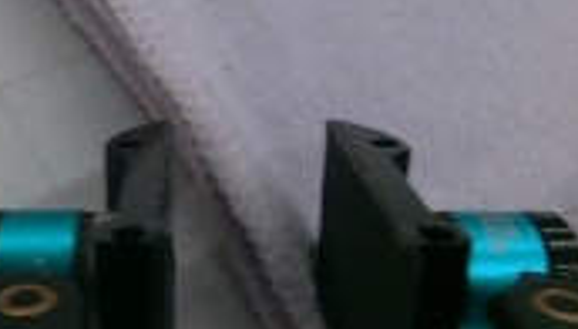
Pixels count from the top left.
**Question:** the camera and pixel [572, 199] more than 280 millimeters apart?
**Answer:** no

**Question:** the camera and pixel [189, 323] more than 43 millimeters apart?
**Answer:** yes

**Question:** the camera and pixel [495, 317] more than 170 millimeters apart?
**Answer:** no

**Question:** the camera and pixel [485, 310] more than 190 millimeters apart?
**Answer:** no

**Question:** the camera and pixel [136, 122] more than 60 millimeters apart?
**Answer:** yes

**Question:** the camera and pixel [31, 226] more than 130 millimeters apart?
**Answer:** no

